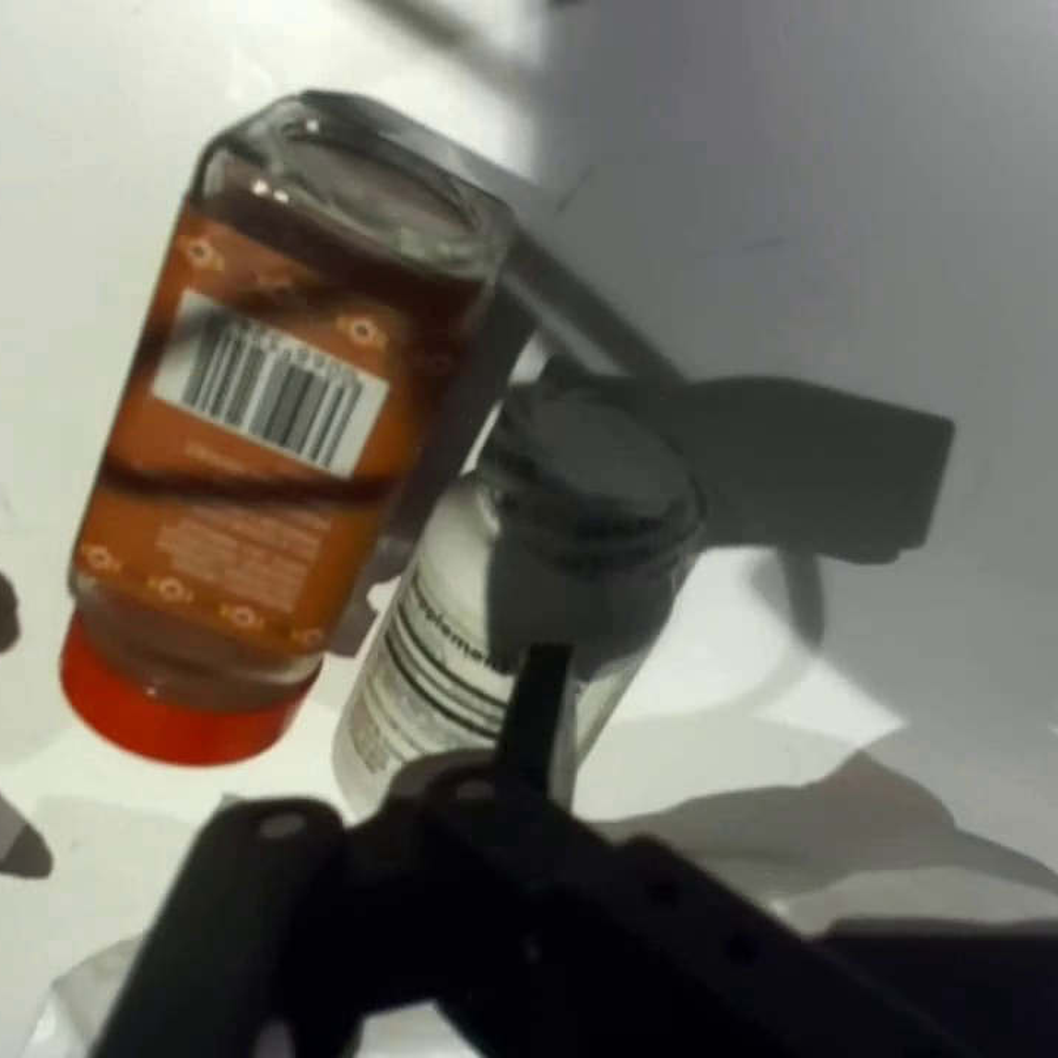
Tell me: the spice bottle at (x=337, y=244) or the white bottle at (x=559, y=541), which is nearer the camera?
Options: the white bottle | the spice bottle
the spice bottle
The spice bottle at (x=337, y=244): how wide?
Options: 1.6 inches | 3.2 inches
1.6 inches
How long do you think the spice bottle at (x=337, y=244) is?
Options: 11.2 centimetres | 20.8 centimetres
11.2 centimetres
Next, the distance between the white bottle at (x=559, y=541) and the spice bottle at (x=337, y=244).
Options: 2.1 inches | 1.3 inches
2.1 inches
